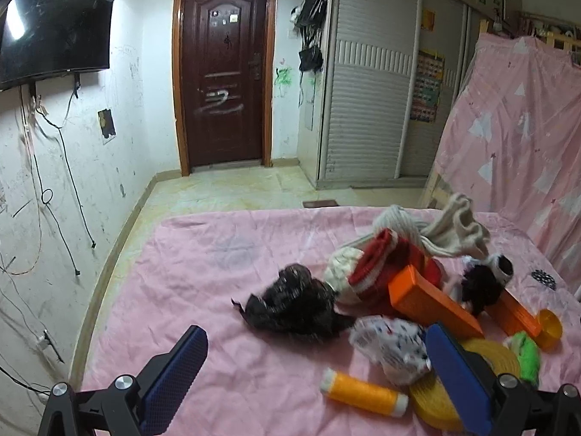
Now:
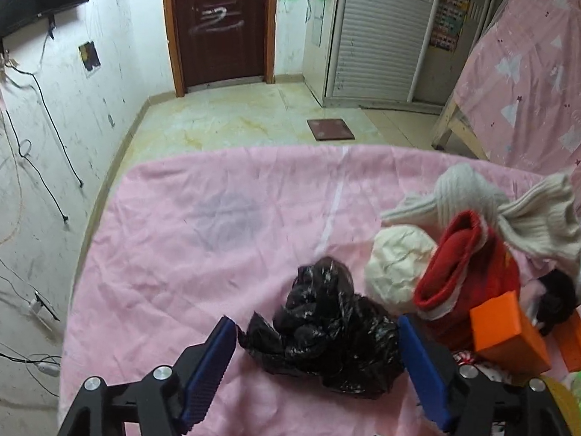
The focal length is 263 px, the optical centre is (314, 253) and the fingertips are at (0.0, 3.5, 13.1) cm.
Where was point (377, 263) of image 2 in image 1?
[330, 270]
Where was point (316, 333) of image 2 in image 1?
[285, 295]
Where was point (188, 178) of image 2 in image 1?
[208, 227]
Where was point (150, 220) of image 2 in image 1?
[181, 251]
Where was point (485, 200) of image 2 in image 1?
[406, 225]
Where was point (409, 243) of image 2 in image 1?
[348, 254]
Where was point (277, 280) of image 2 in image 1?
[266, 283]
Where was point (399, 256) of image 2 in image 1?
[342, 262]
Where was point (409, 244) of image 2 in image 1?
[348, 255]
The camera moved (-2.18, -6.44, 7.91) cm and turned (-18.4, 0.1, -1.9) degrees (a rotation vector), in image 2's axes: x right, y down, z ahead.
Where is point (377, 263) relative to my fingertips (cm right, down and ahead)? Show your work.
In image 1: (330, 270)
Lens distortion: small
Corrected for the turn = (330, 270) rotated by (18.4, -0.1, 1.9) degrees = (331, 185)
Parallax in y = 185 − 263 = -78 px
Pixels from centre = 185 − 253 = -68 px
Depth = (focal length × move down − pixels from centre × move ahead) / parallax = (263 × (-6.44) − (-68) × 7.91) / (-78) = (-1693.72 − (-537.88)) / (-78) = -1155.84 / (-78) = 14.8 cm
Right of the camera = (x − centre x) × depth / focal length = (377 − 314) × 14.8 / 263 = 3.5 cm
Down from the camera = (y − centre y) × depth / focal length = (263 − 253) × 14.8 / 263 = 0.6 cm
From the fingertips = (right, down, depth) − fingertips = (3.5, 0.6, 14.8) − (0.0, 3.5, 13.1) = (3.5, -2.9, 1.7) cm
Between the fingers? no
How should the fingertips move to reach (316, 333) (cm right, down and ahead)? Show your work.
In image 1: (285, 295)
Lens distortion: small
Corrected for the turn = (285, 295) rotated by (18.4, -0.1, 1.9) degrees = (285, 209)
Parallax in y = 209 − 333 = -124 px
Pixels from centre = 209 − 253 = -44 px
Depth = (focal length × move down − pixels from centre × move ahead) / parallax = (263 × (-6.44) − (-44) × 7.91) / (-124) = (-1693.72 − (-348.04)) / (-124) = -1345.68 / (-124) = 10.9 cm
Right of the camera = (x − centre x) × depth / focal length = (316 − 314) × 10.9 / 263 = 0.1 cm
Down from the camera = (y − centre y) × depth / focal length = (333 − 253) × 10.9 / 263 = 3.3 cm
From the fingertips = (right, down, depth) − fingertips = (0.1, 3.3, 10.9) − (0.0, 3.5, 13.1) = (0.1, -0.2, -2.2) cm
Between the fingers? yes
